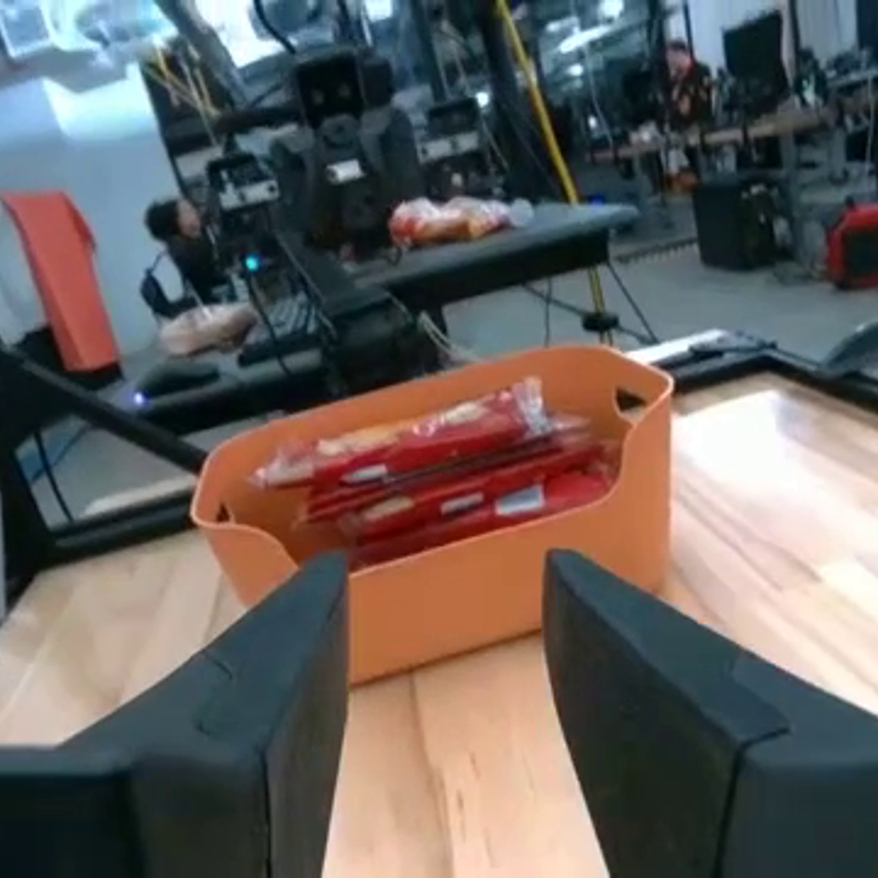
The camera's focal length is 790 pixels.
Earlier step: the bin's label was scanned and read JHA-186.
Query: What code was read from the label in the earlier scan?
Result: JHA-186
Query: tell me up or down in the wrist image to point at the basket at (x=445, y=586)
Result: In the gripper's camera frame, the direction toward the basket at (x=445, y=586) is down.
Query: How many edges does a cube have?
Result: A cube has 12 edges.
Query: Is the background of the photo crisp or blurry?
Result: The background is rather blurry and soft.
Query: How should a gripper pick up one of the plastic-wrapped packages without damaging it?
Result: Pinch it gently near the middle and lift it straight up so the wrapper doesn't tear or snag.
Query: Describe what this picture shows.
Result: A gripper's two dark jaws face an orange bin of red plastic-wrapped packages on a wooden tabletop, with a cluttered robotics workspace and people behind.
